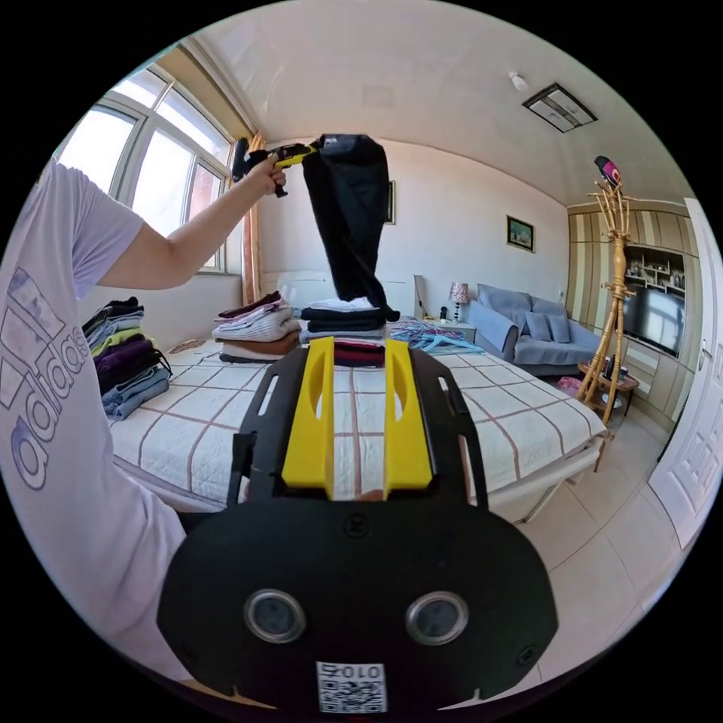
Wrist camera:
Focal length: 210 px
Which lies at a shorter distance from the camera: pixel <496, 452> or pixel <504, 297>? Pixel <496, 452>
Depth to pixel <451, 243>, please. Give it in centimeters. 219 cm
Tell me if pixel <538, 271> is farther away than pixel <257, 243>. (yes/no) Yes
